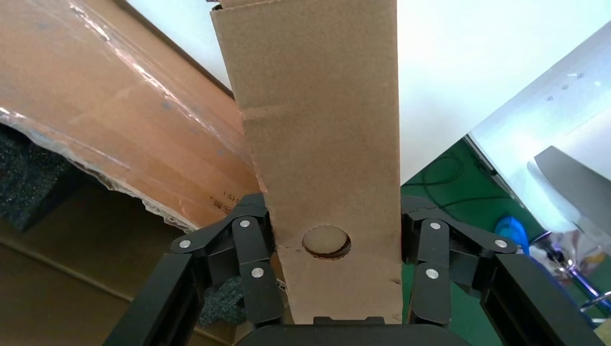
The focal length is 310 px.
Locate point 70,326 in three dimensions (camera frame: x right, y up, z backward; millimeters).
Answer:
(-260, -165, -342)

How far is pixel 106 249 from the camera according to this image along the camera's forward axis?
419mm

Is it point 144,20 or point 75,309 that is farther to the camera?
point 75,309

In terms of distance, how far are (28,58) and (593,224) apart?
34.02 inches

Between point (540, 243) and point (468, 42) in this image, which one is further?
point (540, 243)

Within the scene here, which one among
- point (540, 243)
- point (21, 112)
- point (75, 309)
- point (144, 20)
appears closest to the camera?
point (21, 112)

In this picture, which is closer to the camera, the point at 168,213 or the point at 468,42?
the point at 168,213

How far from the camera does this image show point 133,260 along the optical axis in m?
0.44

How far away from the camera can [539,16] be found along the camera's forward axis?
0.31 meters

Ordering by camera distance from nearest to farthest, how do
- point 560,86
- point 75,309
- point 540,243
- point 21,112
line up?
point 21,112, point 75,309, point 560,86, point 540,243

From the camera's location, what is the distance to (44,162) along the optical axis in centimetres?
30.4

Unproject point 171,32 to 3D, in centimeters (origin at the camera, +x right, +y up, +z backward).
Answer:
(-12.1, 13.0, -28.0)

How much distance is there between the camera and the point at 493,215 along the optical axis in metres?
1.31

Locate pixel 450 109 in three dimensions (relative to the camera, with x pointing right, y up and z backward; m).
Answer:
(0.165, 0.077, -0.357)

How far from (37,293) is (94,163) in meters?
0.30

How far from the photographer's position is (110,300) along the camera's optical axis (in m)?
0.39

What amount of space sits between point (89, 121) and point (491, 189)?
4.564 ft

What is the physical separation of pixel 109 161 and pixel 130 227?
1.142 ft

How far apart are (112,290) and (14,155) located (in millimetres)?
196

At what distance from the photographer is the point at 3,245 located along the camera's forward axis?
343 mm

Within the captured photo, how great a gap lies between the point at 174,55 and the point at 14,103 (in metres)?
0.16

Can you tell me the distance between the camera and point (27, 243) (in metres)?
0.36

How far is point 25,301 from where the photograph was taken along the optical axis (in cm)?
32.8
